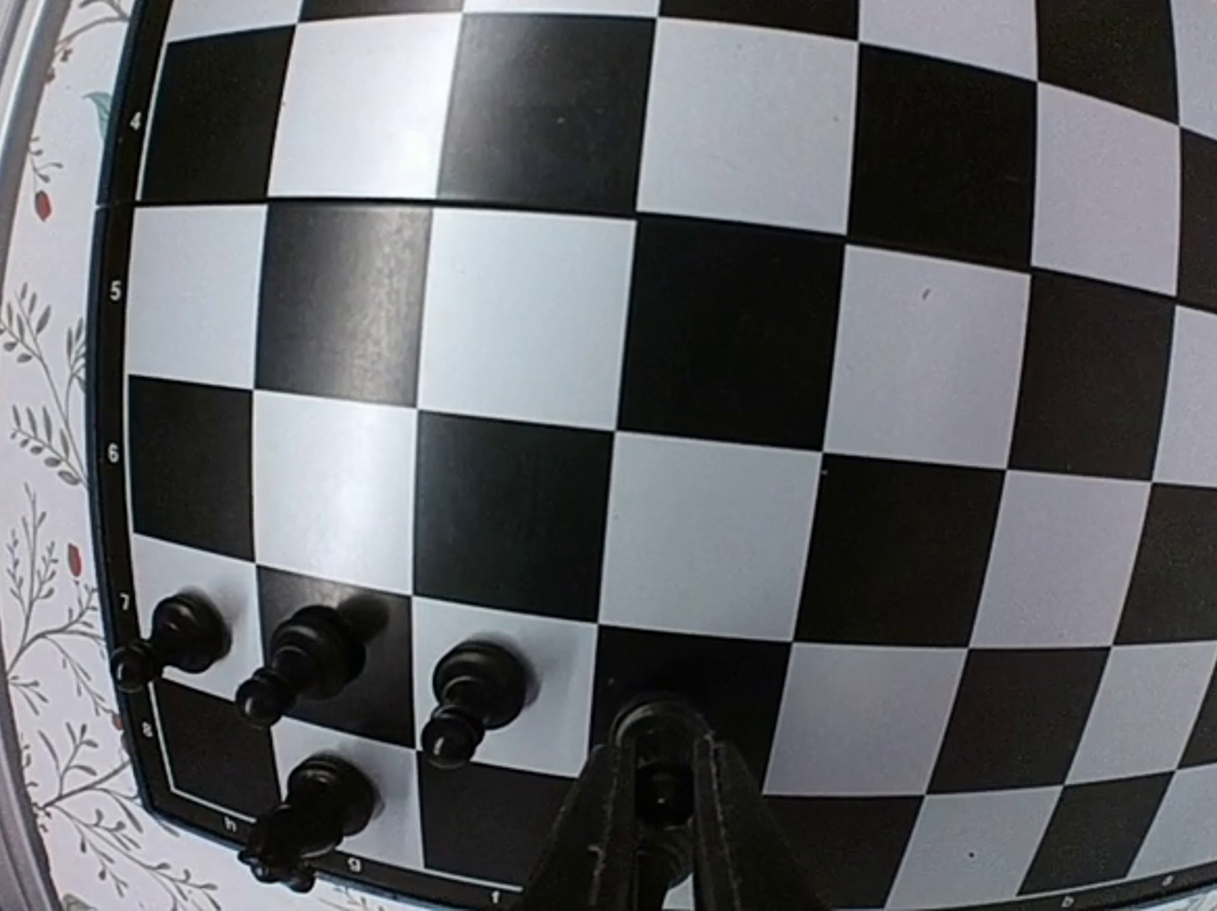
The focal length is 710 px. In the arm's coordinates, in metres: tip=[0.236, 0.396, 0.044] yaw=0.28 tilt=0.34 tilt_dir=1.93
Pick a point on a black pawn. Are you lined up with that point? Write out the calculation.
Black pawn: pixel (188, 631)
Where the gripper would land: (663, 718)
Error right in the image ≈ -0.087 m
Error up in the image ≈ 0.011 m
Image right, in the arm's axes = (cos(yaw), sin(yaw)) = (cos(0.28), sin(0.28)) = (0.961, 0.276)
Image up, in the arm's axes = (-sin(yaw), cos(yaw)) = (-0.276, 0.961)
Move = error right × image right + error up × image up = -0.087 × (0.961, 0.276) + 0.011 × (-0.276, 0.961) = (-0.087, -0.013) m
Target = tip + move = (0.236, 0.396) + (-0.087, -0.013) = (0.149, 0.383) m
Distance to move = √((-0.087)² + (-0.013)²) = 0.088 m
Lined up (within 0.02 m)? 0.088 ≥ 0.02, so no
